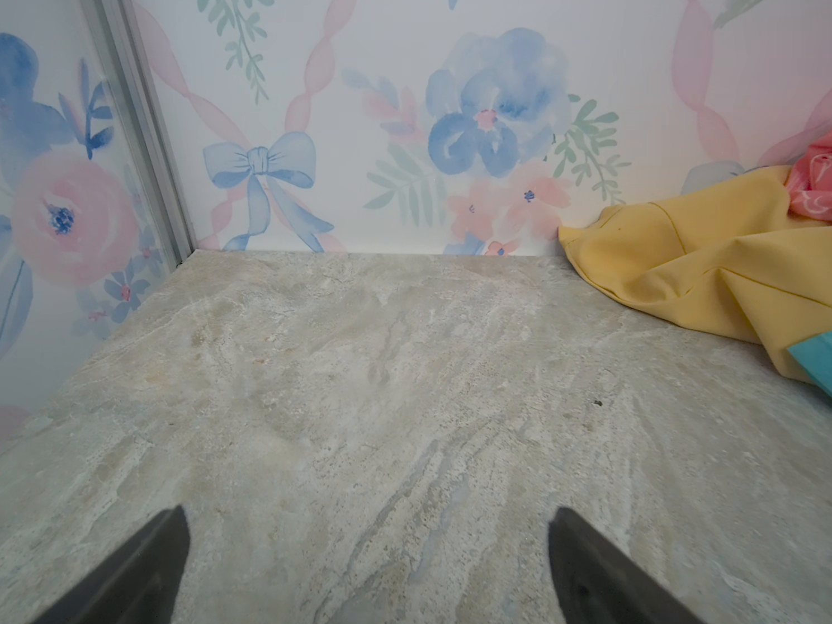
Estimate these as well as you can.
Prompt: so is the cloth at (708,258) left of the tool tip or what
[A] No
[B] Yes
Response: [A]

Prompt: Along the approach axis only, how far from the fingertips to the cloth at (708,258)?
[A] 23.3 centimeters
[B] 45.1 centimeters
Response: [A]

